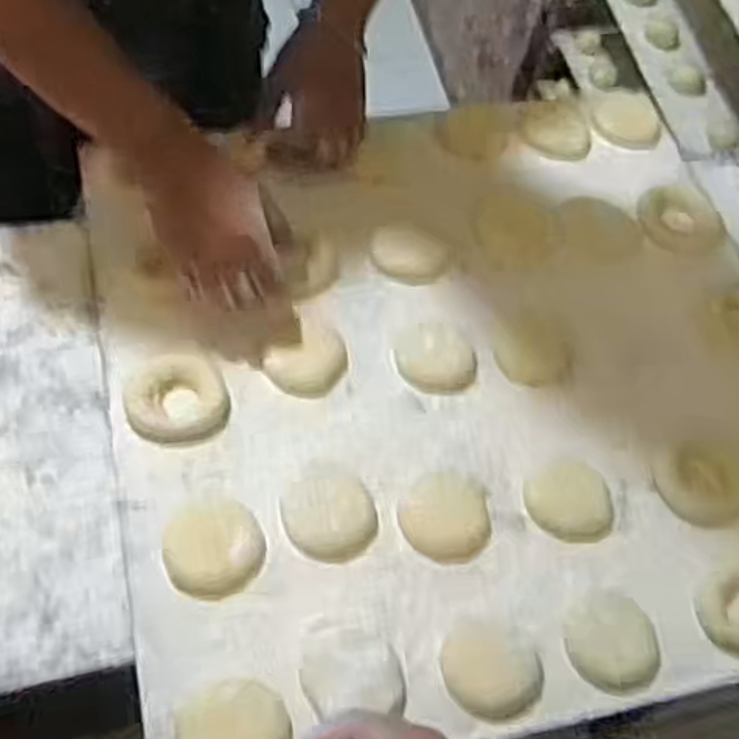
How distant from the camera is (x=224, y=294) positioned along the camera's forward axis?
71.9cm

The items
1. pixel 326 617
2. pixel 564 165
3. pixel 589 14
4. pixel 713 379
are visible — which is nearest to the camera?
pixel 326 617

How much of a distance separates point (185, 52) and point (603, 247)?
39.8 cm

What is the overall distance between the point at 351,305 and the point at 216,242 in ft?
0.47

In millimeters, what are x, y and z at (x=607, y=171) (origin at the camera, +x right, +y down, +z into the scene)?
(231, -192, 935)

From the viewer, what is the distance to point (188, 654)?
0.63 m

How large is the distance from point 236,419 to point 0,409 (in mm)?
178

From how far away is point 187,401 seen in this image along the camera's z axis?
0.73 meters

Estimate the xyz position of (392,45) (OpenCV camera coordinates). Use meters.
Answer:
(0.053, -0.773, 2.280)

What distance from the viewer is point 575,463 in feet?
2.46

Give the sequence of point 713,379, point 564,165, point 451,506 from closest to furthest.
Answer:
point 451,506
point 713,379
point 564,165

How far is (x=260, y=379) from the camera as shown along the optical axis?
0.75 metres

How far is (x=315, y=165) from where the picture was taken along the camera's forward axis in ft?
2.78

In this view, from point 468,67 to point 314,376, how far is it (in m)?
1.39

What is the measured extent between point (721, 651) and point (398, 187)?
0.48 m

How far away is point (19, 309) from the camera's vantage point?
77.2cm

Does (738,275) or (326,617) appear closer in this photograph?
(326,617)

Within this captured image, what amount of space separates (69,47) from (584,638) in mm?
535

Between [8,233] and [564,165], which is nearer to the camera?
[8,233]

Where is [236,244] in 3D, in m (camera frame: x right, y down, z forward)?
(-0.098, -0.092, 0.707)

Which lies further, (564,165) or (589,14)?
(589,14)

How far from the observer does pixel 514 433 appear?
756 millimetres

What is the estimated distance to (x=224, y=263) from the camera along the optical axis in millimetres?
710
